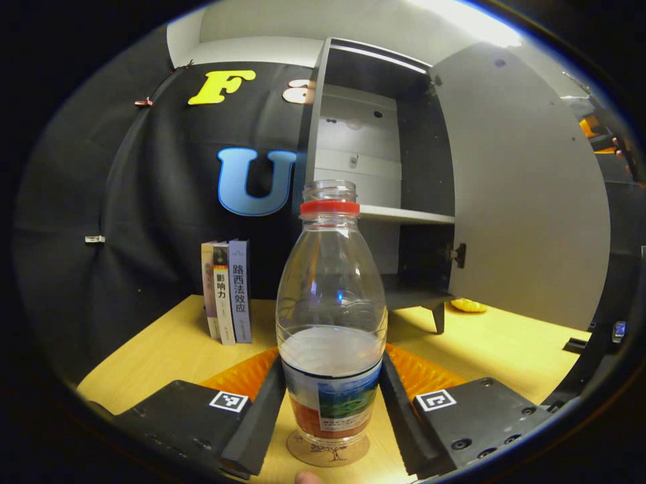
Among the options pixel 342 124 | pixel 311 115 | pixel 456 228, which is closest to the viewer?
pixel 311 115

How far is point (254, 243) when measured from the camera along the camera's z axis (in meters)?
0.72

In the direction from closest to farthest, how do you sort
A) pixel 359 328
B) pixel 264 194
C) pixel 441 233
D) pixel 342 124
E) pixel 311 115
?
pixel 359 328, pixel 311 115, pixel 441 233, pixel 342 124, pixel 264 194

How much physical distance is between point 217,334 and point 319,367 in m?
0.43

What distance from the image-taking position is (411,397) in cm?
6.9

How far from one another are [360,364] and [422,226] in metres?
0.52

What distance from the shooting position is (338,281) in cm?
9.7

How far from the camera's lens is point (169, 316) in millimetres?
452

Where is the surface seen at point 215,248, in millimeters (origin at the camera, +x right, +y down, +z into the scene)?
(-197, 13, 360)

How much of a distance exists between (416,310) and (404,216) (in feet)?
1.34

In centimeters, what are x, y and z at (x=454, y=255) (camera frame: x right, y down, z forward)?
(28.5, 3.3, 40.3)

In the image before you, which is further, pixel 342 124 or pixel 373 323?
pixel 342 124

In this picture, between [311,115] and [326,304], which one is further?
[311,115]

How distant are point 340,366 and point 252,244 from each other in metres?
0.68

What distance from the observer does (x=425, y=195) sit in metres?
0.55

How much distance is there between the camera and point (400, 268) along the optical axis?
0.63 m

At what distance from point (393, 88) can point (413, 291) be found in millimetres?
784

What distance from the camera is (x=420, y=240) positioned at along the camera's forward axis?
0.54 meters

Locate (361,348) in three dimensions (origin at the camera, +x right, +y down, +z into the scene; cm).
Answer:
(1.8, 5.9, 9.2)

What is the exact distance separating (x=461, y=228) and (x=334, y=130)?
510 mm

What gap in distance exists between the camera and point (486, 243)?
0.33 meters

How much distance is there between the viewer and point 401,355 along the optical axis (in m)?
0.11

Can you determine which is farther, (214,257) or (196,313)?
(196,313)
